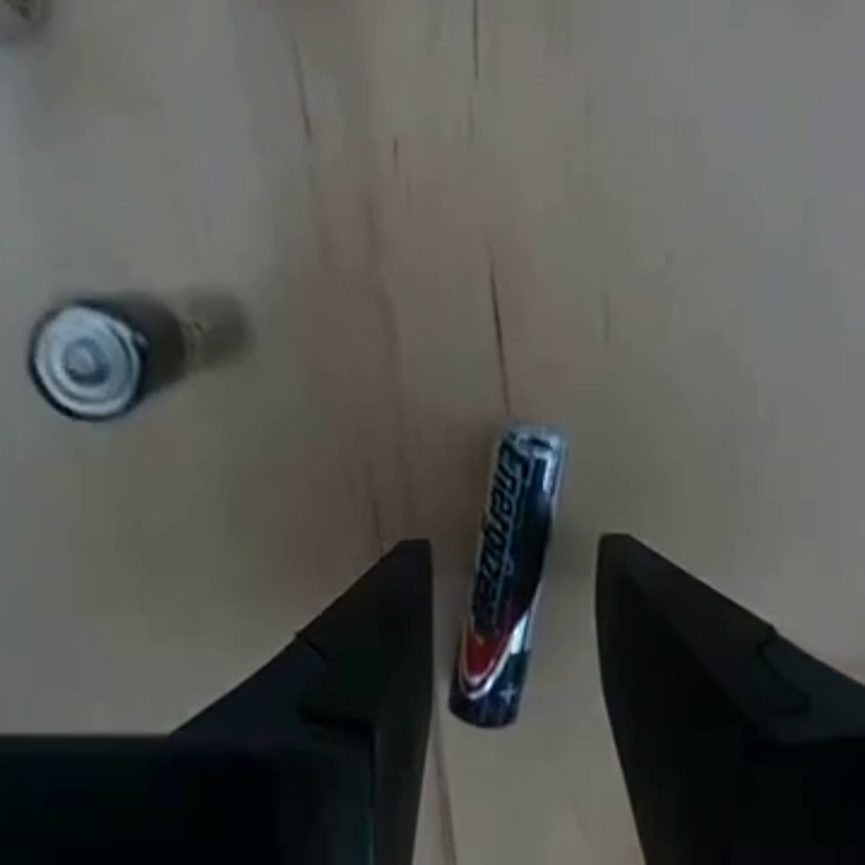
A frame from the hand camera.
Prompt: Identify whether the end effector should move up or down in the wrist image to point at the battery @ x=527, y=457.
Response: Up

